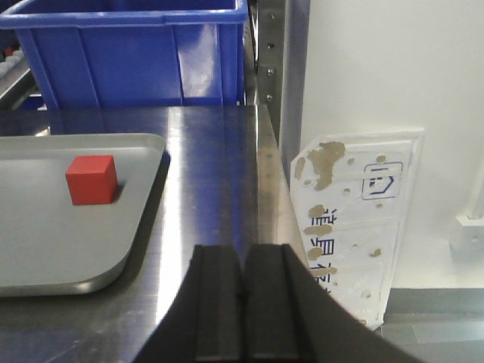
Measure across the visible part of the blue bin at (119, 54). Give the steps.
Physical size: about 32.6 cm
Opposite edges: (25, 54), (243, 54)
Size in pixels = 243 - 25 = 218 px
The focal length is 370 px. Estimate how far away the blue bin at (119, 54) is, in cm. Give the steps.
Depth = focal length * physical size / size in pixels = 370 * 32.6 / 218 = 55.3 cm
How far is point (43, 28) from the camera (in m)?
0.531
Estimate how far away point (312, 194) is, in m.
0.904
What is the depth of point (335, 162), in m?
0.876
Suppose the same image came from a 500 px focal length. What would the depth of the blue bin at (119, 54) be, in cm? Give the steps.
Depth = focal length * physical size / size in pixels = 500 * 32.6 / 218 = 74.8 cm
